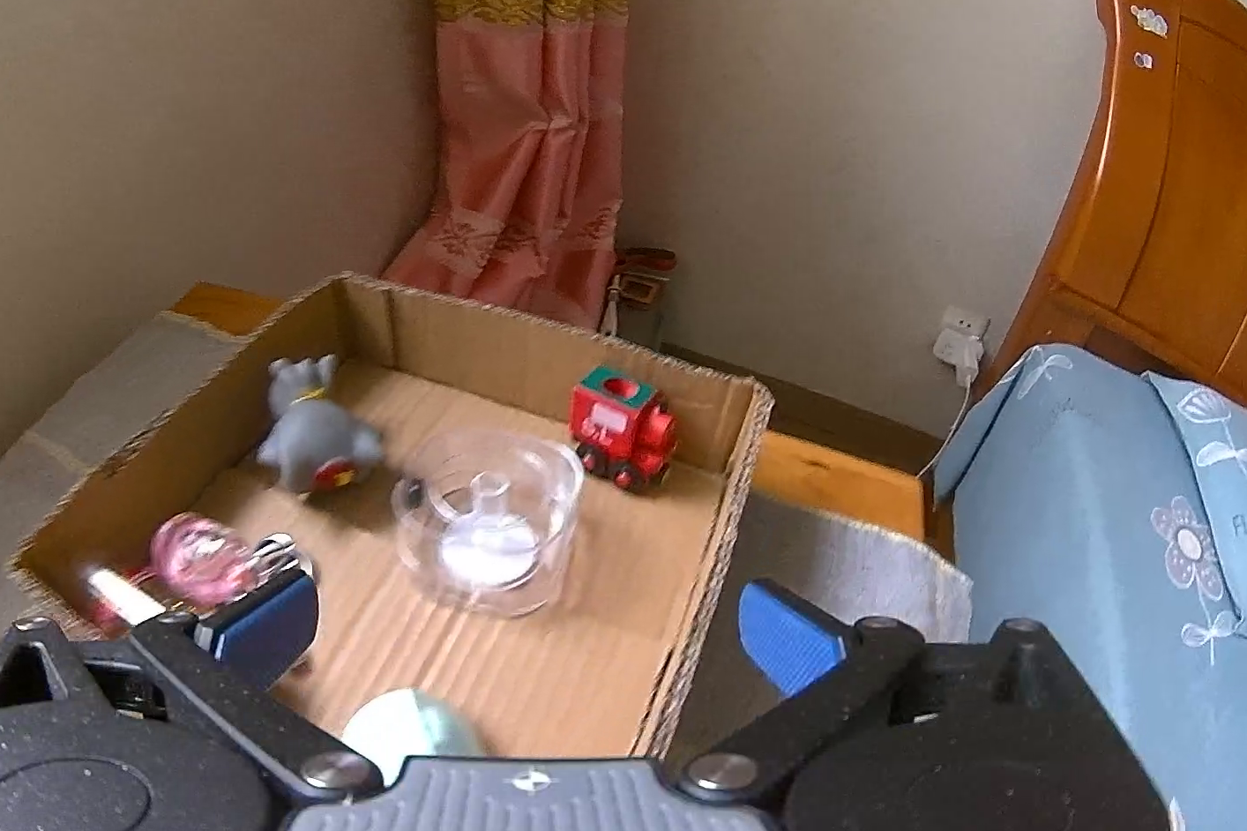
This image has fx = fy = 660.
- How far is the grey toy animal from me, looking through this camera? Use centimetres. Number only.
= 29.0
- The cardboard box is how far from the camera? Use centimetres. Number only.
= 25.5
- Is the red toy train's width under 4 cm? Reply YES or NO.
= NO
